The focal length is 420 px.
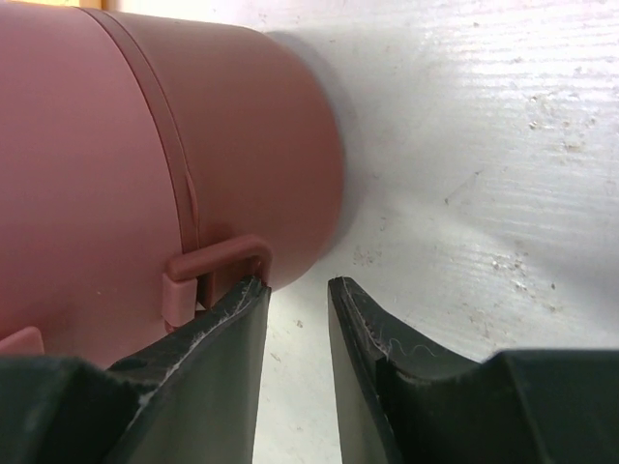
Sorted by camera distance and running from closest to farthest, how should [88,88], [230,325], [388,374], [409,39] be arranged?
[388,374], [230,325], [88,88], [409,39]

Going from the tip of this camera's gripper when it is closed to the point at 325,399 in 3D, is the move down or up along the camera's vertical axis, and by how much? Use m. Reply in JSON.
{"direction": "down", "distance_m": 0.089}

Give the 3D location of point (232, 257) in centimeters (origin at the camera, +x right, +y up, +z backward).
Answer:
(-2.6, -0.9, -14.2)

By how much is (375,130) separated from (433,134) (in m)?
0.029

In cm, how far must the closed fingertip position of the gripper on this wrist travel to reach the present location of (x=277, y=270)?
3.7

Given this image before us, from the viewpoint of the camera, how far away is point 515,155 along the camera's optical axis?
0.504 feet

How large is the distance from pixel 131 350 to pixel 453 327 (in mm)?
135

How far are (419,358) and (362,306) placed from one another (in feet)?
0.111

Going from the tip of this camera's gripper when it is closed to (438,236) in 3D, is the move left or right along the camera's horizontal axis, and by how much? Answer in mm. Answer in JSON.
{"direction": "right", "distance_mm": 61}

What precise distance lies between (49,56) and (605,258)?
190 millimetres

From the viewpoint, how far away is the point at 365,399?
0.075 m

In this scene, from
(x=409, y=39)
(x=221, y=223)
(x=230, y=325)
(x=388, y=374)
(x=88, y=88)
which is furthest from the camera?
(x=409, y=39)

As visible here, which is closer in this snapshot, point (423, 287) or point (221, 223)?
point (221, 223)

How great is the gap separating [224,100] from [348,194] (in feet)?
0.268

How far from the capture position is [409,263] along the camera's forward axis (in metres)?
0.198

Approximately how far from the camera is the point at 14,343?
10.5 cm

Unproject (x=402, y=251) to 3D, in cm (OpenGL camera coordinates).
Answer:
(4.4, -0.9, -19.9)

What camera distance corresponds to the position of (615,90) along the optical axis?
0.129m

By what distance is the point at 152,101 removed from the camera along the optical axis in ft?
0.449

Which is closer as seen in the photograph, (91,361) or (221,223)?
(91,361)

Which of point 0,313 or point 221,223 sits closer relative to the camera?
point 0,313

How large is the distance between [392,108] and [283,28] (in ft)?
0.251

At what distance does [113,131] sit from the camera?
0.127 m

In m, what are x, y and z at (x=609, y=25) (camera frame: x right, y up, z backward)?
(0.091, 0.062, -0.126)

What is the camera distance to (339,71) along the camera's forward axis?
19.8 cm

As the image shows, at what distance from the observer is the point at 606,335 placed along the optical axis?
147mm

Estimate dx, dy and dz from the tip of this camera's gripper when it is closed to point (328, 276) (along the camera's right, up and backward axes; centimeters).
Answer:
(1.5, -0.7, -8.9)
